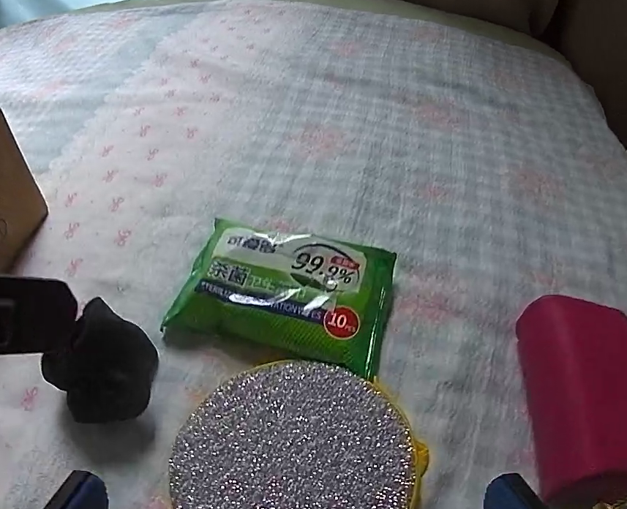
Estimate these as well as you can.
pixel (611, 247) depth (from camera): 0.279 meters
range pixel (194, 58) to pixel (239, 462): 0.440 meters
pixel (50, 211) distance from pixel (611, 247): 0.423 meters
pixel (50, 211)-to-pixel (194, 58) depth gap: 0.153 meters
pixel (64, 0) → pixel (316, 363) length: 1.237 meters
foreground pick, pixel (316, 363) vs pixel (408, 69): Pixel (316, 363)
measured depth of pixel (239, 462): 0.174 meters
